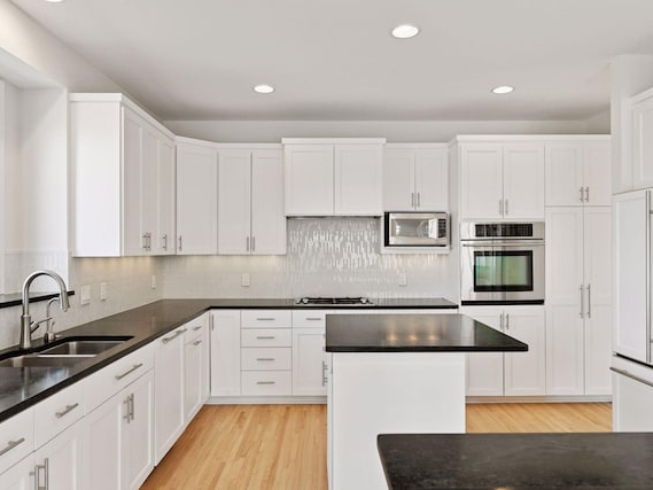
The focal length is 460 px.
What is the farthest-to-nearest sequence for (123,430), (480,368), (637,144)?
(480,368)
(637,144)
(123,430)

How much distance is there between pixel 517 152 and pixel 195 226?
3.00 metres

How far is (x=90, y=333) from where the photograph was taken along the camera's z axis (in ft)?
8.78

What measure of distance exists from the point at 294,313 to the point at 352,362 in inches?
71.5

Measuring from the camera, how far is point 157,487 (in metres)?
2.65

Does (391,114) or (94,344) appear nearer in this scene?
(94,344)

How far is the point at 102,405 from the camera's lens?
2.04 metres

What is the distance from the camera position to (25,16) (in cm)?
246

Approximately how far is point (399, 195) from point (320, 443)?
232 centimetres

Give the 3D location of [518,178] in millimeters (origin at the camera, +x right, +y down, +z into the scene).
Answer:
(1725, -599, 4113)

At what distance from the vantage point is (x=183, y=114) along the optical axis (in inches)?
173

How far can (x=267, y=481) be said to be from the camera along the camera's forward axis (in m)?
2.72

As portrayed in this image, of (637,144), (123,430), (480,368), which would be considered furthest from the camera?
(480,368)

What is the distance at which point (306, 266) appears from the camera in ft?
15.1

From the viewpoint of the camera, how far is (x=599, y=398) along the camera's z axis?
13.6 ft

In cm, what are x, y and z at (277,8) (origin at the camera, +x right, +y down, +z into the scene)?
(-26, -126, 243)

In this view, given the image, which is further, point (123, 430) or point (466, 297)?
point (466, 297)

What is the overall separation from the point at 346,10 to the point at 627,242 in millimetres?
2120

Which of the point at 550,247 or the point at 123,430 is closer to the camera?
the point at 123,430

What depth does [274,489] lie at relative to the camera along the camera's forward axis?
8.64 feet

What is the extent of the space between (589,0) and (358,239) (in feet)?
9.01

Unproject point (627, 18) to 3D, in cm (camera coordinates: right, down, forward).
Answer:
(168, -126, 256)

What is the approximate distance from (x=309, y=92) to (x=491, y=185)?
5.97ft
